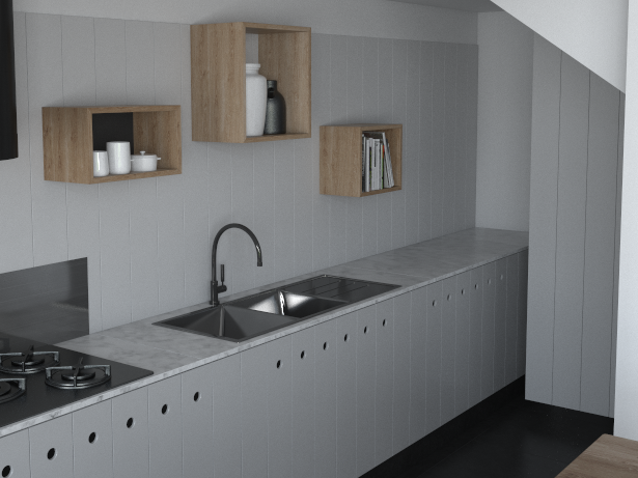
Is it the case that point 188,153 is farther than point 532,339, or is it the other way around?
point 532,339

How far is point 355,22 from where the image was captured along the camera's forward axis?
15.6 ft

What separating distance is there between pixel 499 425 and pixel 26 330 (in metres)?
2.77

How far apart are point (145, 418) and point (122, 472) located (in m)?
0.18

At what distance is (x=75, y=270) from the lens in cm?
340

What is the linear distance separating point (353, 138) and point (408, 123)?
91 centimetres

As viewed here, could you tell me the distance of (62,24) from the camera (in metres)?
3.23

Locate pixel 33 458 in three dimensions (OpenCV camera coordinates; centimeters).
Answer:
(-81, 62, 263)

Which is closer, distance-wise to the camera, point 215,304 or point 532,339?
point 215,304

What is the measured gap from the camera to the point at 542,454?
465 centimetres

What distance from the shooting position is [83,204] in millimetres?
3396

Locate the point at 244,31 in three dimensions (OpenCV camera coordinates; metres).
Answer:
(-0.30, -0.83, 3.61)

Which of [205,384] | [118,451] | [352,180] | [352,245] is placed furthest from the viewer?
[352,245]

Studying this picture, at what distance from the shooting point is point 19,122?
3.13m

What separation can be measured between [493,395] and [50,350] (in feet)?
9.36

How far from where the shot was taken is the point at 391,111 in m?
5.11

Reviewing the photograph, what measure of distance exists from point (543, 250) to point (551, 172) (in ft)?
1.38

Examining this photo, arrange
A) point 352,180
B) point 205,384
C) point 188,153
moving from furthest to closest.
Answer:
1. point 352,180
2. point 188,153
3. point 205,384

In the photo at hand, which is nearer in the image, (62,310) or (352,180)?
(62,310)

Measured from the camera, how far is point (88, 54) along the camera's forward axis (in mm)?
3339

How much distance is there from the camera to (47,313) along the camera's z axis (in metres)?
3.31

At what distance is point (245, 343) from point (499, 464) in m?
1.78

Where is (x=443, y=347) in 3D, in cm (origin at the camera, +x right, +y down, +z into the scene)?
(62, 54, 464)
